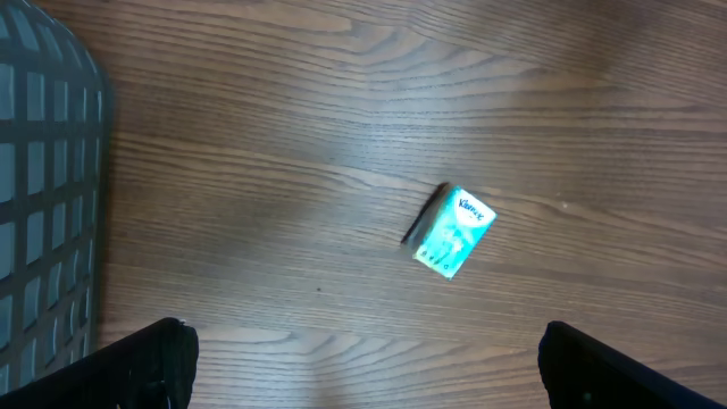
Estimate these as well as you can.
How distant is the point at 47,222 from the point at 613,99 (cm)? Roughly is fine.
Best guess: 46 cm.
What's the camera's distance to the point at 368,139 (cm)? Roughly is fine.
Approximately 33 cm.
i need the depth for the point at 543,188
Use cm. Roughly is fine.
36 cm, roughly.
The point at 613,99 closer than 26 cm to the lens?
no
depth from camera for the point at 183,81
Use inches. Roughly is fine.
Somewhere near 12 in.
